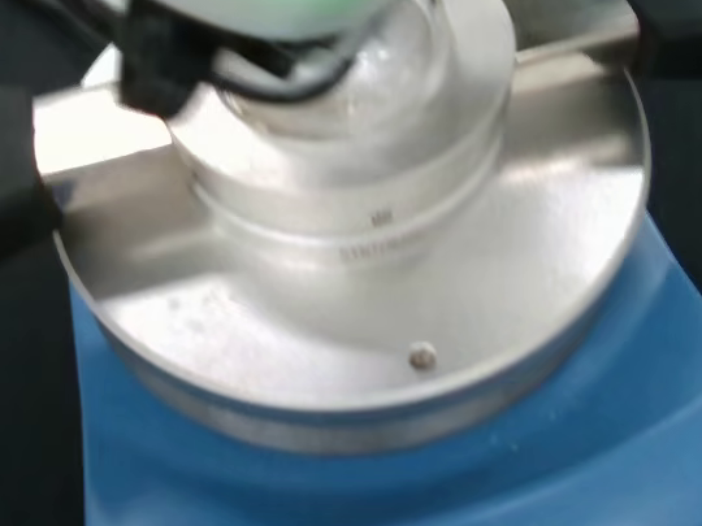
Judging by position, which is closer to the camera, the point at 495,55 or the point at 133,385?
the point at 495,55

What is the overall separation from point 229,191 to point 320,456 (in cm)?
6.6

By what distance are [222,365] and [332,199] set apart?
0.136 feet

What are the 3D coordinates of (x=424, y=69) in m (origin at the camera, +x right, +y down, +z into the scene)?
(0.015, -0.040, 0.164)

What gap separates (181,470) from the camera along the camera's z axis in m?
0.186

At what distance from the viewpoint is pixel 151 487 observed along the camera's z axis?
184 millimetres

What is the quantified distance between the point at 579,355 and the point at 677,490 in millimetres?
37

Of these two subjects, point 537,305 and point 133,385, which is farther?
point 133,385

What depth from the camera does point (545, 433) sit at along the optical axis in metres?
0.185

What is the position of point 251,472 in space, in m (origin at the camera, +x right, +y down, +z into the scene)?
(-0.023, 0.049, 0.184)

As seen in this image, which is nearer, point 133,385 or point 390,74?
point 390,74

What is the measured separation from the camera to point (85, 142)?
0.557ft

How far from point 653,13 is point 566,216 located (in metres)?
0.047

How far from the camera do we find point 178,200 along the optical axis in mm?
182

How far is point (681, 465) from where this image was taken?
0.179 metres

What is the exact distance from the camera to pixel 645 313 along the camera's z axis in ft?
0.651

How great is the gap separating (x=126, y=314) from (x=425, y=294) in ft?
0.211

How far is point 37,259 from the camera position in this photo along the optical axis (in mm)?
270

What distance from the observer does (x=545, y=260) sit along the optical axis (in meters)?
0.172

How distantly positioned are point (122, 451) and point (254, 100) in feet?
0.306

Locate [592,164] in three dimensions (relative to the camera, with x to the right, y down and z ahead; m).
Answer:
(0.055, -0.022, 0.183)
